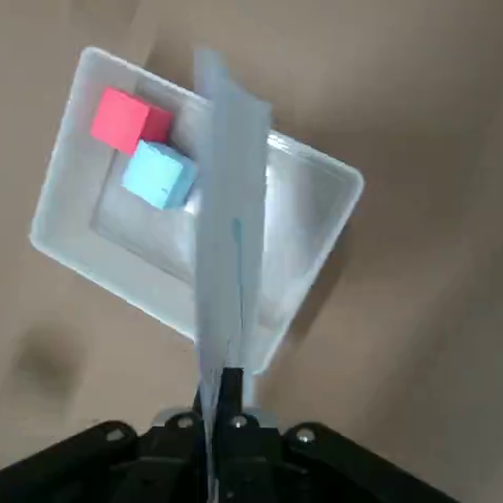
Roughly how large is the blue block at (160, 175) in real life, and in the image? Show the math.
Real span: about 8.0 cm
Opposite edges: (129, 160), (189, 190)
Span in pixels = sqrt((189 - 129)^2 + (190 - 160)^2) = 67 px
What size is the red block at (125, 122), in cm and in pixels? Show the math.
Real span: about 8.7 cm
Opposite edges: (97, 111), (166, 139)
Span in pixels = sqrt((166 - 97)^2 + (139 - 111)^2) = 74 px
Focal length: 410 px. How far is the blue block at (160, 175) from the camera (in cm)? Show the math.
Distance from the camera = focal length * real span / span in pixels = 410 * 8.0 / 67 = 49.0 cm
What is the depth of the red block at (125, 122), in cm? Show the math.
Distance from the camera = focal length * real span / span in pixels = 410 * 8.7 / 74 = 48.2 cm
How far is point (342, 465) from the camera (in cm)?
9.0
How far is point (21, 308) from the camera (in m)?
0.645
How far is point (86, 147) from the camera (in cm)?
49.5
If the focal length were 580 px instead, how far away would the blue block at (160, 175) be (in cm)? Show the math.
Distance from the camera = focal length * real span / span in pixels = 580 * 8.0 / 67 = 69.3 cm
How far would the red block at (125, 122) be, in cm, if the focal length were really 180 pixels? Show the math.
Distance from the camera = focal length * real span / span in pixels = 180 * 8.7 / 74 = 21.2 cm
